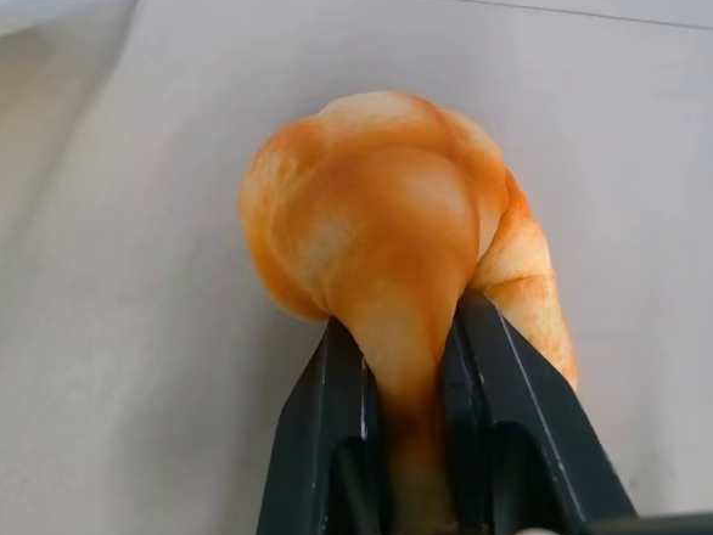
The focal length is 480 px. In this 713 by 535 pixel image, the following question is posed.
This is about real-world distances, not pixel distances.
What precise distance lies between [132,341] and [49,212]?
5.2 cm

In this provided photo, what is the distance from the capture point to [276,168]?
81 mm

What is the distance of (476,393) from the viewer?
63 millimetres

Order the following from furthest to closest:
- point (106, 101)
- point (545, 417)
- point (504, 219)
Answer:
point (106, 101), point (504, 219), point (545, 417)

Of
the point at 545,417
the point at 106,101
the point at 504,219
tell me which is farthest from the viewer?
the point at 106,101

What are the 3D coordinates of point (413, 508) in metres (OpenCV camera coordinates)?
(0.008, 0.034, 0.066)

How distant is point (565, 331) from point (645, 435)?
3.8 cm

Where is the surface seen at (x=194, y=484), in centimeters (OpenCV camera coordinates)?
(-3.5, 4.7, 10.2)

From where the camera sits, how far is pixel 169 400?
0.111 meters

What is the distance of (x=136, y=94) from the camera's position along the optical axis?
0.518 feet

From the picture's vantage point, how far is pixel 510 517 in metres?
0.061

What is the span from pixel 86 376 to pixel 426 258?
0.304 feet

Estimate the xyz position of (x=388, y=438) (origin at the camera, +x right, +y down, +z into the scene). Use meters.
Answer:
(0.004, 0.023, 0.065)

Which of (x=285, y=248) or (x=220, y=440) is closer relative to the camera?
(x=285, y=248)

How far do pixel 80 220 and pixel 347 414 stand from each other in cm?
11.3

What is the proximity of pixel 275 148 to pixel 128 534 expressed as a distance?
0.280 ft

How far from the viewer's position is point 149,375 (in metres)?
0.114

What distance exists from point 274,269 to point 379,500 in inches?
1.60

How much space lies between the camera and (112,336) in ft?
0.390

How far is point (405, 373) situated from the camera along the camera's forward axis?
0.211ft

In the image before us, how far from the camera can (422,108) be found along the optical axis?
0.287 feet

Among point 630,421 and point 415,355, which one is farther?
point 630,421

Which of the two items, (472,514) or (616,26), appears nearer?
(472,514)
